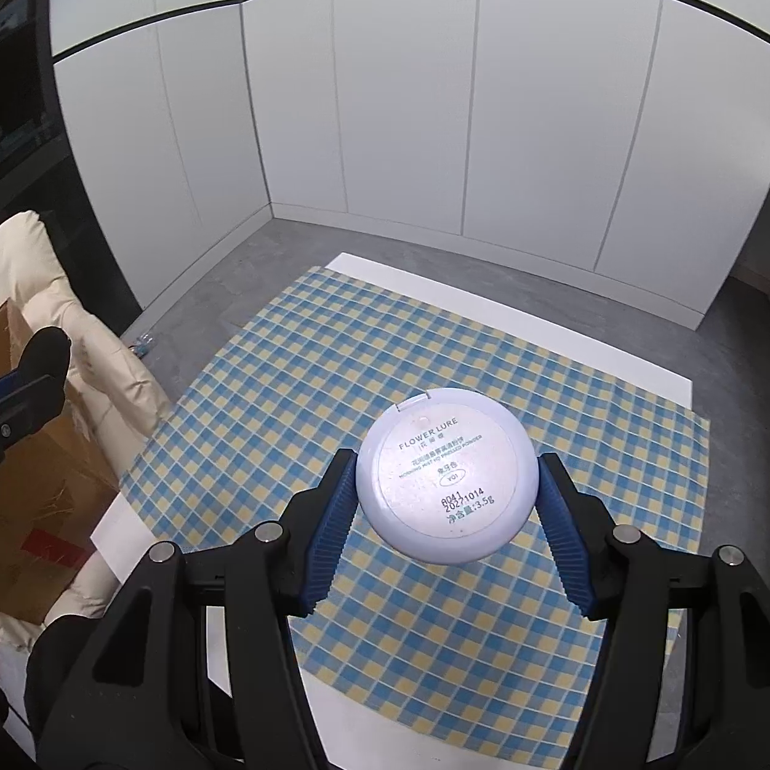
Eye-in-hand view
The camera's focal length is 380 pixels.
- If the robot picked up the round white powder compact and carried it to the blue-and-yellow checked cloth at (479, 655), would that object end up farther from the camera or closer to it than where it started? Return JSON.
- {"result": "farther"}
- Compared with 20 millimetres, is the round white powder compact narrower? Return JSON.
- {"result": false}
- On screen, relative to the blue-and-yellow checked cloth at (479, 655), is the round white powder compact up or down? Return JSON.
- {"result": "up"}
